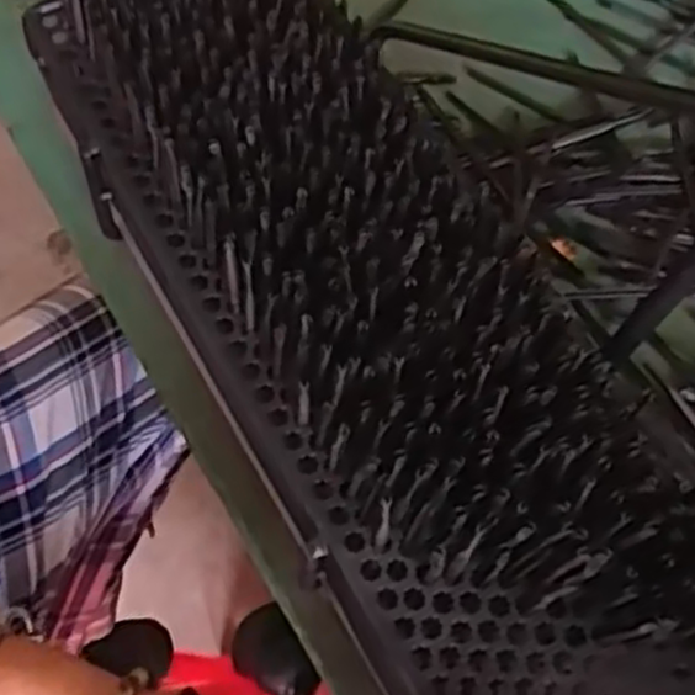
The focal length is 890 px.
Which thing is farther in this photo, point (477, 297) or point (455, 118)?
point (455, 118)

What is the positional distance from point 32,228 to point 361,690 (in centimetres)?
95.1

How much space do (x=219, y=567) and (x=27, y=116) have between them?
640 mm

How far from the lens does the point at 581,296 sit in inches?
18.53

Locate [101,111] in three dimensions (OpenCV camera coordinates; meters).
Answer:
(-0.118, -0.113, 0.423)

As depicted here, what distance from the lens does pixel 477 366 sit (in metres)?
0.334

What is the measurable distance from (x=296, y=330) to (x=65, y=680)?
0.458 ft

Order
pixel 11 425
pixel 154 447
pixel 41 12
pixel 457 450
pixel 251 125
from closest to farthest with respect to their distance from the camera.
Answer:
pixel 457 450 < pixel 251 125 < pixel 41 12 < pixel 11 425 < pixel 154 447

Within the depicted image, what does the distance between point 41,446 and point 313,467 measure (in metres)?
0.236

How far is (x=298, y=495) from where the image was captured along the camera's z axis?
35.3cm

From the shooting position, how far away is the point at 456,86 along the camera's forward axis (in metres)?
0.540

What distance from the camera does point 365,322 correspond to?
34.0 cm

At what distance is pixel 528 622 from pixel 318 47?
25.7 centimetres

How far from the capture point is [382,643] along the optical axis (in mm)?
336

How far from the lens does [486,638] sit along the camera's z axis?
33.8 centimetres

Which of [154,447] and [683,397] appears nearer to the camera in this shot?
[683,397]

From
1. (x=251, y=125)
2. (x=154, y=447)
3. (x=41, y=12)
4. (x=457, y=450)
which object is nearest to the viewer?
(x=457, y=450)

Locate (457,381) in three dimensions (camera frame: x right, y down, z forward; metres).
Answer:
(0.041, 0.012, 0.330)

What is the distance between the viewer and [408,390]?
12.98 inches

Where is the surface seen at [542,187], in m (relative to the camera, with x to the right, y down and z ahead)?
(0.111, -0.091, 0.500)

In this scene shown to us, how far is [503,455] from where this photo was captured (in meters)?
0.337

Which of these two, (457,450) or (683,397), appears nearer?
(457,450)

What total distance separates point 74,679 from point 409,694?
121 mm
